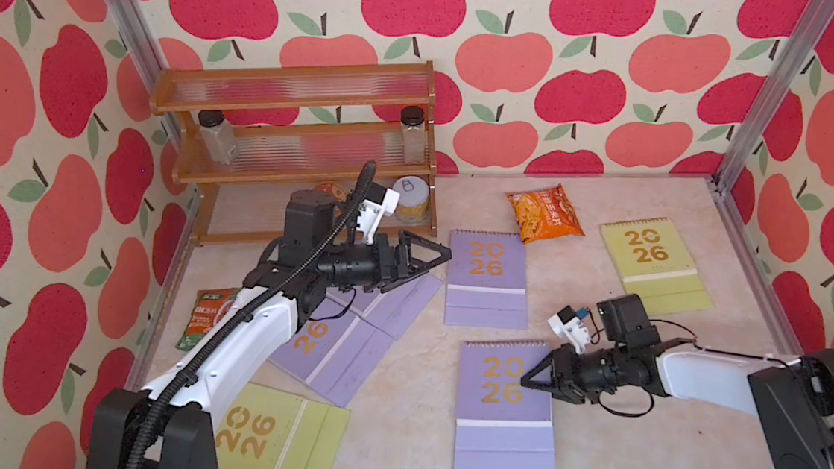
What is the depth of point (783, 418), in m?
0.475
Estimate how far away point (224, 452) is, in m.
0.840
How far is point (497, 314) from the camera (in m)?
1.014
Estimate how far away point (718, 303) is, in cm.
101.9
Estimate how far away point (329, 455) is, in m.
0.849
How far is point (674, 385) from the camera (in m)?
0.662
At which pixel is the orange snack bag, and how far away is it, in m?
(542, 214), 1.107 m
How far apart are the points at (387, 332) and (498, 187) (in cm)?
43.0
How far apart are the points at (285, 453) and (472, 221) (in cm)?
57.2
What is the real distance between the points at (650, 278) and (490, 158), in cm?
42.8
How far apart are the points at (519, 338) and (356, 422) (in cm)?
32.0
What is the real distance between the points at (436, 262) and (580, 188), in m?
0.607
